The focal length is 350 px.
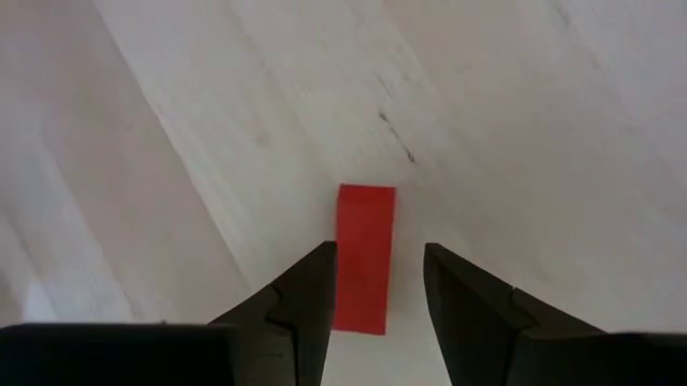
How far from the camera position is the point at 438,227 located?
11.8 cm

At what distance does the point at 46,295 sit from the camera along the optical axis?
0.468 feet

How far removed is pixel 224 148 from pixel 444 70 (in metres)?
0.08

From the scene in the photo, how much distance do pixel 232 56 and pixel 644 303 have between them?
0.533 feet

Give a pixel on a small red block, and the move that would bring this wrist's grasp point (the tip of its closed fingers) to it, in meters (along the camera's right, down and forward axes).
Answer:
(364, 255), offset (-0.004, 0.001, 0.006)

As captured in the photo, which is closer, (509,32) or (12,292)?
(509,32)

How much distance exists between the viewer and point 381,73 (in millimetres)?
120

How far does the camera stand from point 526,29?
0.369 ft

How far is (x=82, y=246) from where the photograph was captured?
14.0 cm

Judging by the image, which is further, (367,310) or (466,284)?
(367,310)

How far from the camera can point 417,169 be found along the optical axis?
0.12 meters

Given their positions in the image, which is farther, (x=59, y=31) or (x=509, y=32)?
(x=59, y=31)

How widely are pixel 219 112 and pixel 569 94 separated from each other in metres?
0.12

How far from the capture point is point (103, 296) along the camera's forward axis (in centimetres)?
13.8

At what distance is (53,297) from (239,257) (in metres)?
0.09

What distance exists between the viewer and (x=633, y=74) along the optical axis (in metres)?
0.11

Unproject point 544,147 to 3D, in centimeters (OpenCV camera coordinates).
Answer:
(6.4, -1.6, 11.2)

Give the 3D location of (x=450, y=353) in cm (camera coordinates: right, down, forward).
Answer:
(2.5, 3.8, 8.4)
